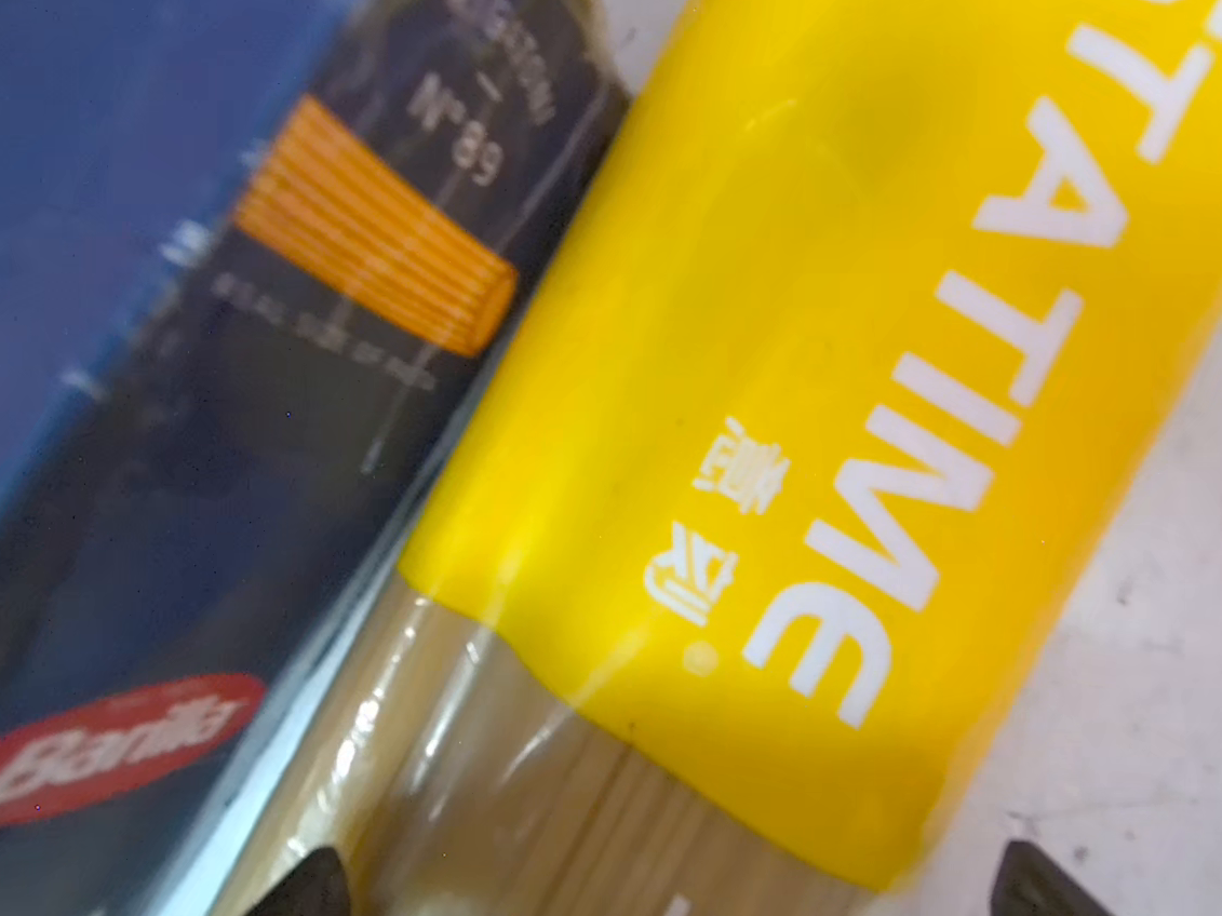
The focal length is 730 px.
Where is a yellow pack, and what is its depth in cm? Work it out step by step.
Pixel: (1015, 51)
Edges: (663, 61), (1194, 364)
Size in the image = √((1194 - 663)² + (364 - 61)²) = 611 px
True size ≈ 7.5 cm
Distance from the camera = focal length · true size / size in the image = 730 · 7.5 / 611 = 9.0 cm
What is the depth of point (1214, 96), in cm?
8.4
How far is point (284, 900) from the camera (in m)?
0.083
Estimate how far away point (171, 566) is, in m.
0.073
